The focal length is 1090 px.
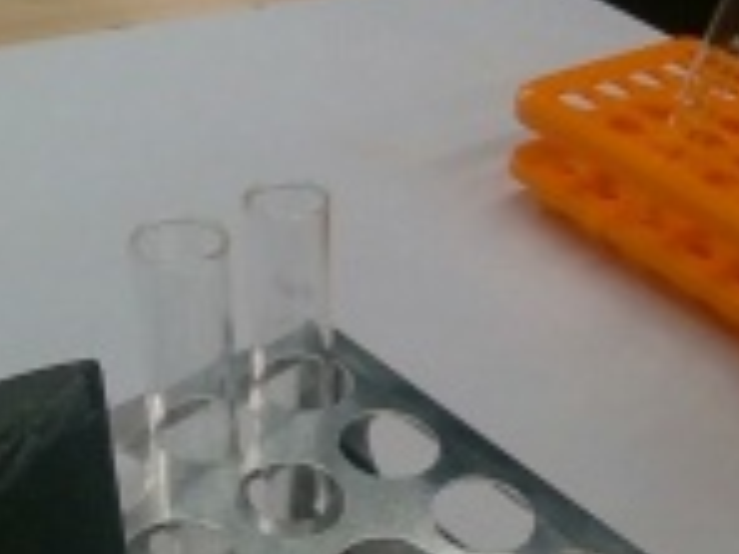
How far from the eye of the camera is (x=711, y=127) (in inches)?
15.85

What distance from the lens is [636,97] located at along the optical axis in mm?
419

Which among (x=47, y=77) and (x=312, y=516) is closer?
(x=312, y=516)

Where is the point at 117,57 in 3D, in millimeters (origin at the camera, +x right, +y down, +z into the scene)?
(-104, -92, 495)

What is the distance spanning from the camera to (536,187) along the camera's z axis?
0.41 meters

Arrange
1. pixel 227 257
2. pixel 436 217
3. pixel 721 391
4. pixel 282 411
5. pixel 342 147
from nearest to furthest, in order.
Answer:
pixel 227 257 < pixel 282 411 < pixel 721 391 < pixel 436 217 < pixel 342 147

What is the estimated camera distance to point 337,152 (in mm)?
449

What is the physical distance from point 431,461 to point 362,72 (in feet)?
1.10

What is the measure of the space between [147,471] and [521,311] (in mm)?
204

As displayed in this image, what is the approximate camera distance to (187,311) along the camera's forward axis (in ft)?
0.61

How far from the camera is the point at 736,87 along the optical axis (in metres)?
0.44

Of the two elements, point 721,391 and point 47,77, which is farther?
point 47,77

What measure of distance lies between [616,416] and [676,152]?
0.11 metres

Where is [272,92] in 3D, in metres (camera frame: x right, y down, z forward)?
(-0.039, -0.078, 0.486)

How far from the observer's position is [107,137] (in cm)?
43.8

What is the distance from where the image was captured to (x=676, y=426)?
331mm

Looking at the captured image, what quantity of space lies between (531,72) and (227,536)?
40.1 cm

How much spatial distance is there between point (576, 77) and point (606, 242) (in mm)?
65

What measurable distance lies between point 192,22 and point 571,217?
215 mm

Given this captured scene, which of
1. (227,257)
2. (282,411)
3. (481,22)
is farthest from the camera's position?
(481,22)

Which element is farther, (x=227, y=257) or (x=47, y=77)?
(x=47, y=77)

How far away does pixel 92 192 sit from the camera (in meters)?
0.40

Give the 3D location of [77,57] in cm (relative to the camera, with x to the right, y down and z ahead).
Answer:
(-12.0, -9.1, 49.1)
